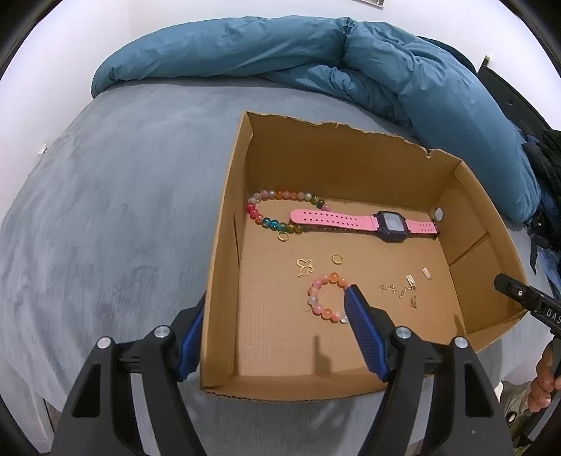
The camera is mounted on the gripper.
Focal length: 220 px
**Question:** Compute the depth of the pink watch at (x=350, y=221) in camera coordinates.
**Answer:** 9.3 in

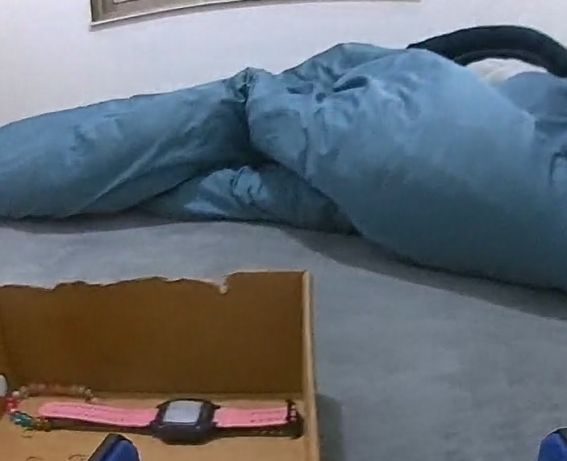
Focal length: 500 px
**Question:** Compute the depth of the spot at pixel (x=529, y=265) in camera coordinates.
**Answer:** 19.5 in

